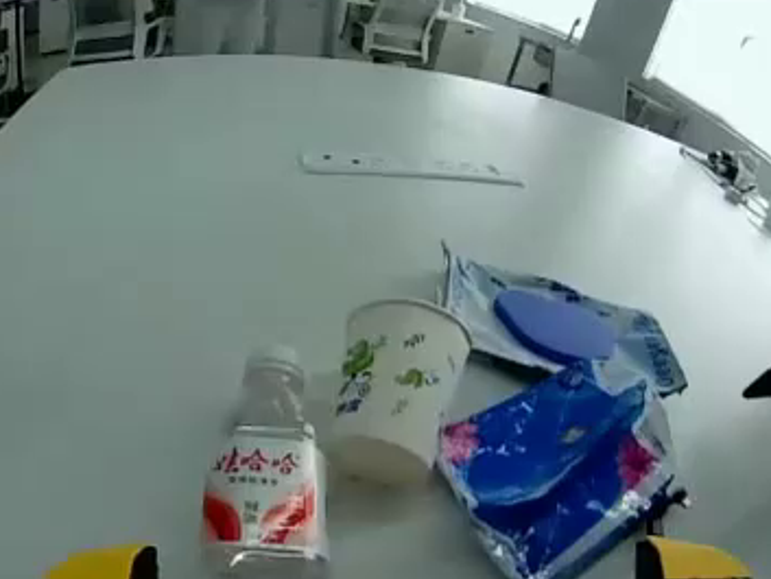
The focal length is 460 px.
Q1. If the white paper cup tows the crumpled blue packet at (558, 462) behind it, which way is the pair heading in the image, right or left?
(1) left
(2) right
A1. 1

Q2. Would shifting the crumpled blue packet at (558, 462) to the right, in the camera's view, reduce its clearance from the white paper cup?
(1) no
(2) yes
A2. 1

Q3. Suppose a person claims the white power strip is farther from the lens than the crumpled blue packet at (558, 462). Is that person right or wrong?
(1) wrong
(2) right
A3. 2

